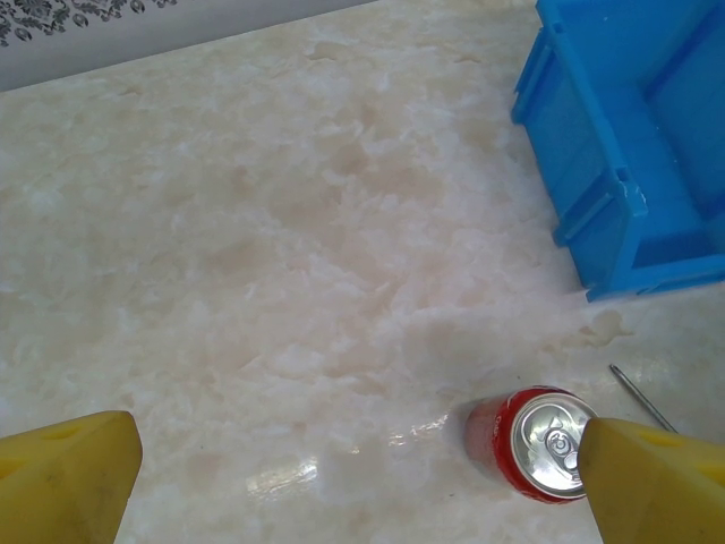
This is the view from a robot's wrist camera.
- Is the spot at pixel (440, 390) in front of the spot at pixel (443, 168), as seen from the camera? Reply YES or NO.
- YES
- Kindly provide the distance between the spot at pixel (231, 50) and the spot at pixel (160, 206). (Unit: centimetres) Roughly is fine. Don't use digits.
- twenty centimetres
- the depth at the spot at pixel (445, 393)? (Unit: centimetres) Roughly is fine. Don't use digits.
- thirty-six centimetres
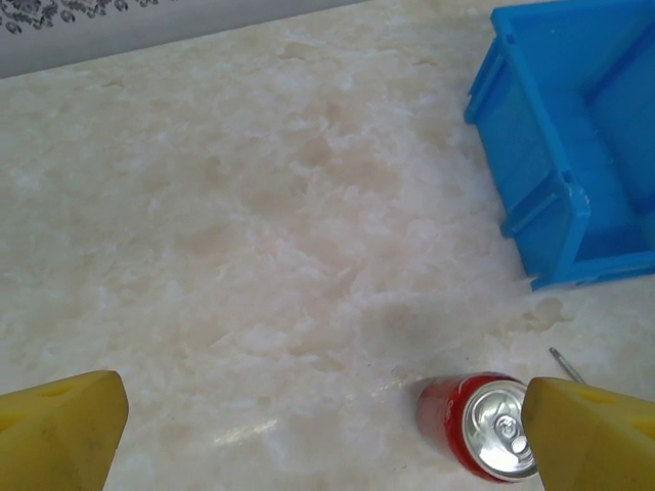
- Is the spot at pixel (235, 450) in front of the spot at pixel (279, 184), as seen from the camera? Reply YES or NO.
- YES
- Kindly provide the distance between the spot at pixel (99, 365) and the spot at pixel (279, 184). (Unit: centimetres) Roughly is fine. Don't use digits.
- twenty-four centimetres
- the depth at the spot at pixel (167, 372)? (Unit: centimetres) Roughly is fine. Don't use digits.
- thirty-six centimetres
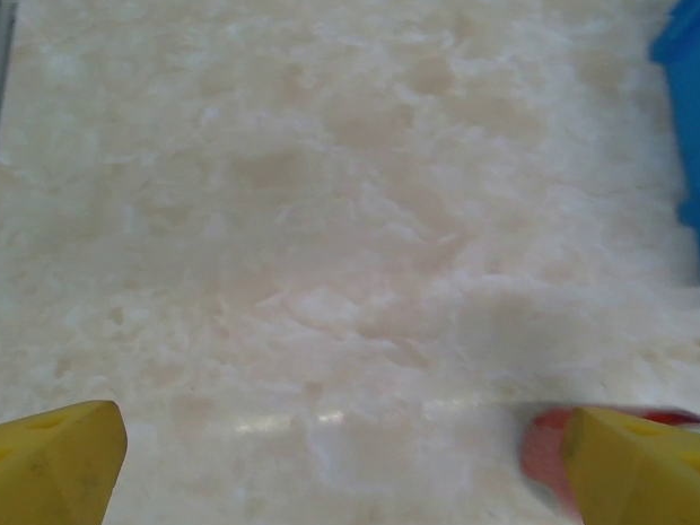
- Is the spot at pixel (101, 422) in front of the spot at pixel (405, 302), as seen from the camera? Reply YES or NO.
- YES
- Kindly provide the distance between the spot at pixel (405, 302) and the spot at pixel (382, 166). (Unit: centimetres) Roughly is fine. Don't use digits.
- ten centimetres
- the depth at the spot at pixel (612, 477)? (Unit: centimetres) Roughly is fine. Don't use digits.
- eight centimetres
